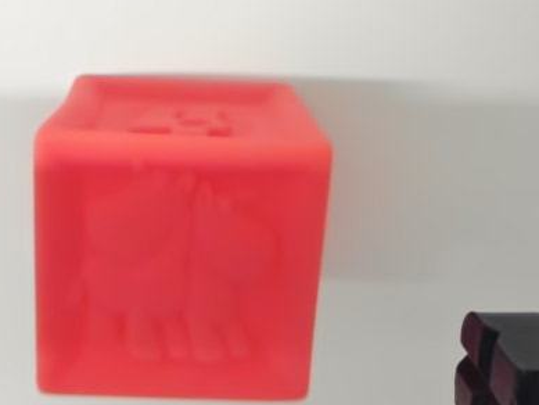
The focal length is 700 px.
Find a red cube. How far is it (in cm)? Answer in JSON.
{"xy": [182, 189], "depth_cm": 12.5}
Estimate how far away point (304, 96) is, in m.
0.172
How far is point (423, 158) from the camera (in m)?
0.176
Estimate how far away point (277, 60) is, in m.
0.169
